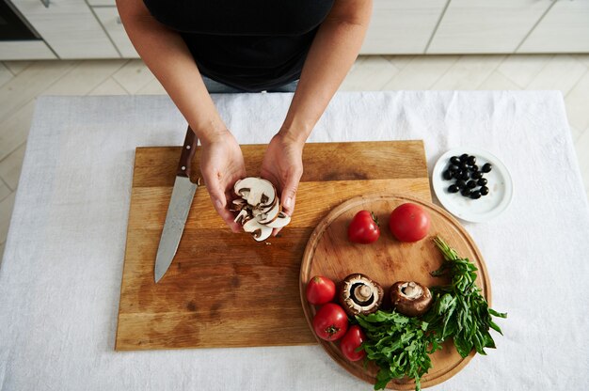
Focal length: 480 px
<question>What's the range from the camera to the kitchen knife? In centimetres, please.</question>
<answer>88.3 centimetres</answer>
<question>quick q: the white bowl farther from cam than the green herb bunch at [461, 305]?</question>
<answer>yep</answer>
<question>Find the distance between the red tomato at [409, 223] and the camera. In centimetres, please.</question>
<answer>83.1 centimetres</answer>
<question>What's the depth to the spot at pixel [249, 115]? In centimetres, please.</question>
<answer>98.9 centimetres</answer>
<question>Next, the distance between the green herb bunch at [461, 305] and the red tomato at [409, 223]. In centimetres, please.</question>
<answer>15.7 centimetres</answer>
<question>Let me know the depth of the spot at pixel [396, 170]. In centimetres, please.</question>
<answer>92.9 centimetres</answer>
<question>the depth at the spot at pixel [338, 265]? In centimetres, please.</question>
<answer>85.7 centimetres</answer>
